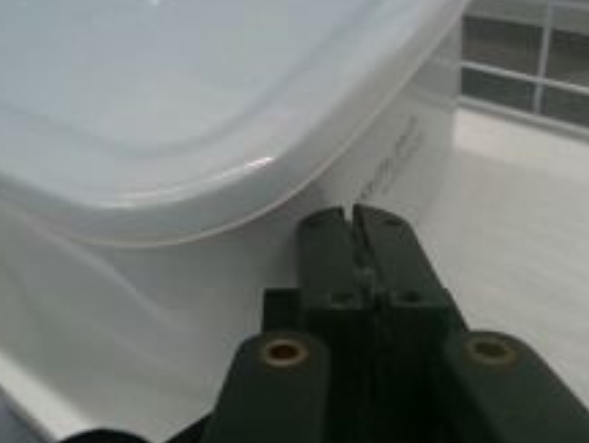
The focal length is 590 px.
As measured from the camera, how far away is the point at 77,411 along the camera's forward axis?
14.1 cm

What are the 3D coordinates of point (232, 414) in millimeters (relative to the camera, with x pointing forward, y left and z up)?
(61, 6, -20)

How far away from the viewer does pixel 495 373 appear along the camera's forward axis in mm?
64

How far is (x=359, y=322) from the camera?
0.078 meters

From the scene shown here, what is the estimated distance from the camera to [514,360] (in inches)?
2.63

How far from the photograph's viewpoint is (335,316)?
7.7 cm

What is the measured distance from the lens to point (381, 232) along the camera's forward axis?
0.324 feet

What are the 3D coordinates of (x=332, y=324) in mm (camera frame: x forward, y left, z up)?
(77, -5, -14)

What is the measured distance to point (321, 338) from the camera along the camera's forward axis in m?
0.077

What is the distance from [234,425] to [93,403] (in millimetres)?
96

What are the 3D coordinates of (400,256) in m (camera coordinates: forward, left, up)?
(0.089, -0.016, -0.005)

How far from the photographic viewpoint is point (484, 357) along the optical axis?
2.66 inches

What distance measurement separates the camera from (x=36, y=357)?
153 millimetres

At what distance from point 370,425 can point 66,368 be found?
10.0cm
